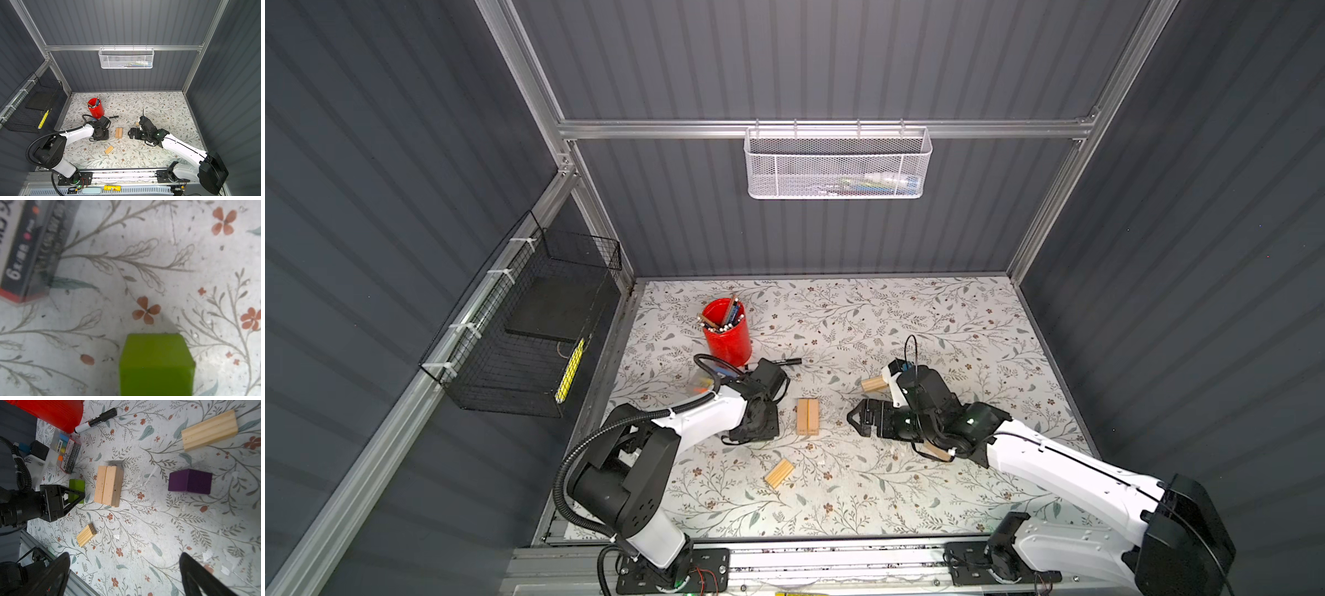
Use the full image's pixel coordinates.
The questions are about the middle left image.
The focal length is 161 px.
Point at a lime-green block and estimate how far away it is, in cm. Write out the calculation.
Location: (155, 384)
Opposite edges: (119, 392), (192, 392)
Apparent span = 192 - 119 = 73 px
Actual span ≈ 2.8 cm
Depth = focal length * actual span / apparent span = 161 * 2.8 / 73 = 6.2 cm
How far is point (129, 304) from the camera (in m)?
0.084
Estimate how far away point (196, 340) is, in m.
0.090
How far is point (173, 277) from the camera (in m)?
0.081
